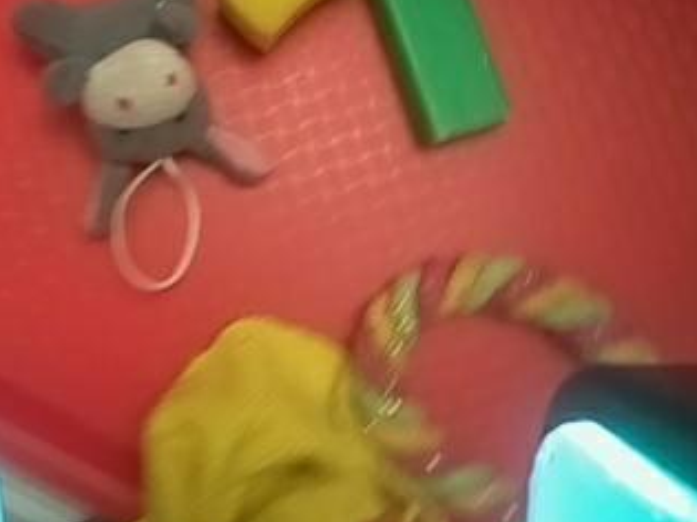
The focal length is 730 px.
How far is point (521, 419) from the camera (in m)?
0.239
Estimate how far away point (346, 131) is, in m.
0.249
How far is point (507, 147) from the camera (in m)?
0.251
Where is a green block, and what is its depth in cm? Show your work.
Location: (434, 36)
Edges: (394, 62), (482, 32)
Apparent size = sqrt((482 - 394)^2 + (62 - 32)^2) = 93 px
True size: about 3.1 cm
Distance from the camera = focal length * true size / apparent size = 730 * 3.1 / 93 = 24.3 cm
